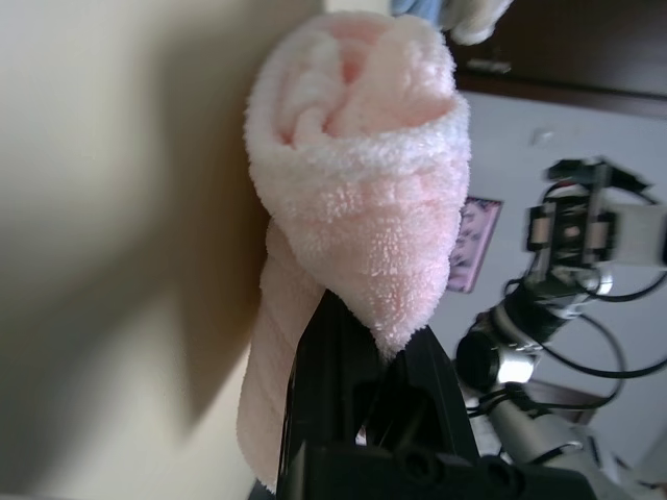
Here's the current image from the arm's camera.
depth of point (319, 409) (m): 0.079
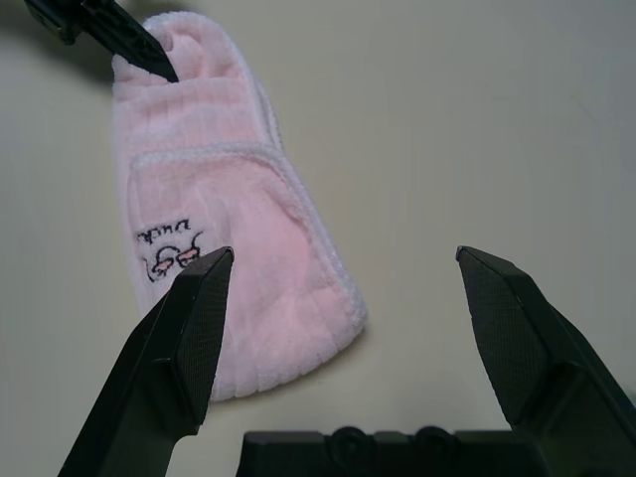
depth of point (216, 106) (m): 0.297
